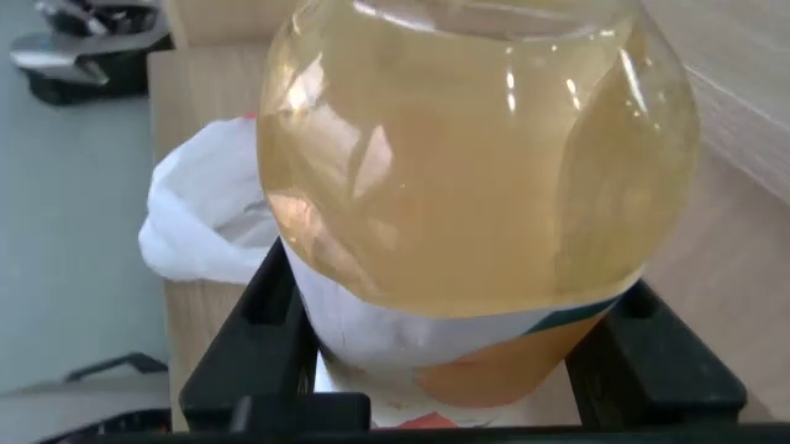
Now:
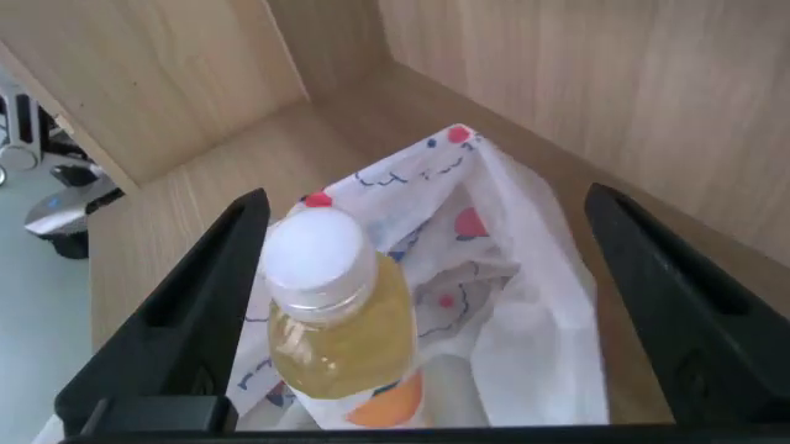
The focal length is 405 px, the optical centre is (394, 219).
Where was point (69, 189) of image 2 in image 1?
[57, 34]
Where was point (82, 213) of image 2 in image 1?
[71, 62]
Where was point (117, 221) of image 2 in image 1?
[172, 66]
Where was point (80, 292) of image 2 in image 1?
[46, 134]
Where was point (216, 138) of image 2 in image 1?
[261, 36]
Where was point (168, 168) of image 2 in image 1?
[217, 43]
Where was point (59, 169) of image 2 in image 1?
[59, 12]
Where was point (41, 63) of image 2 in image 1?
out of view
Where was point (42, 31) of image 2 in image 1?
out of view
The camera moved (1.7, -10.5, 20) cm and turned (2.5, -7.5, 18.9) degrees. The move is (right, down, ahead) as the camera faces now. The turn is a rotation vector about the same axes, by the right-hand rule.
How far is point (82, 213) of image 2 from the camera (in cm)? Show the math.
In image 1: (71, 62)
Lens distortion: small
With the camera's turn undone = (71, 62) rotated by (-2.5, 7.5, -18.9) degrees = (126, 188)
Parallax in x = 126 − 82 = 44 px
Pixels from centre = 126 − 394 = -268 px
Depth = (focal length × move right − pixels from centre × move ahead) / parallax = (405 × 1.7 − (-268) × 20) / 44 = (688.5 − (-5360)) / 44 = 6048.5 / 44 = 137.5 cm
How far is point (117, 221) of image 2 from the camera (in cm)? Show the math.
In image 1: (172, 66)
Lens distortion: small
With the camera's turn undone = (172, 66) rotated by (-2.5, 7.5, -18.9) degrees = (207, 160)
Parallax in x = 207 − 117 = 90 px
Pixels from centre = 207 − 394 = -187 px
Depth = (focal length × move right − pixels from centre × move ahead) / parallax = (405 × 1.7 − (-187) × 20) / 90 = (688.5 − (-3740)) / 90 = 4428.5 / 90 = 49.2 cm
